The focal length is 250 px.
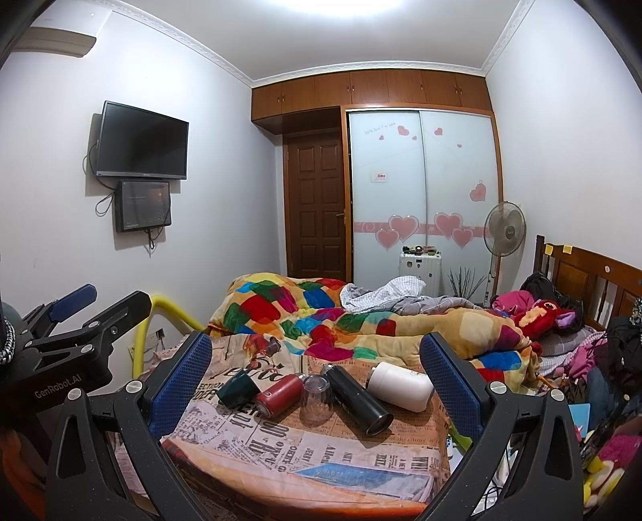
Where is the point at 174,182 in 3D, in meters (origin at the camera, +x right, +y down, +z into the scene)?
(-0.959, -0.576, 1.461)

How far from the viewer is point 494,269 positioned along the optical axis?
5.443 ft

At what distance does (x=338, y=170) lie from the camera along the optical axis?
9.214ft

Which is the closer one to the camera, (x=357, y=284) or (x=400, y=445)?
(x=400, y=445)

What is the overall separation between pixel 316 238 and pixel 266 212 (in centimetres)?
69.4

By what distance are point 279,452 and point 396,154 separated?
7.622 ft

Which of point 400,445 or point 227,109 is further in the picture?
point 227,109

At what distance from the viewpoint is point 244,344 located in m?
0.850

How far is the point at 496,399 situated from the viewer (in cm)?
6.0

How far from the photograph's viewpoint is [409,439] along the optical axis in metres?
0.358

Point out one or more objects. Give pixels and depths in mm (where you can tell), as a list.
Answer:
- dark green cup (238, 389): 475 mm
- black flask (357, 399): 423 mm
- red flask (279, 395): 455 mm
- white flask (399, 386): 431 mm
- wooden headboard (590, 277)
- clear glass (316, 399)

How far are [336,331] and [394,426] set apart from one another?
0.593 meters

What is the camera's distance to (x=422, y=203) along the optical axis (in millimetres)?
2064

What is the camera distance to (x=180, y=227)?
1567mm

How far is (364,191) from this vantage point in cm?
221.3

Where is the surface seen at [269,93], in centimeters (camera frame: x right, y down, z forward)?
(-47.7, -187.6, 220.5)

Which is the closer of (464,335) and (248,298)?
(464,335)

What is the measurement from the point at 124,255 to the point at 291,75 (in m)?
2.334
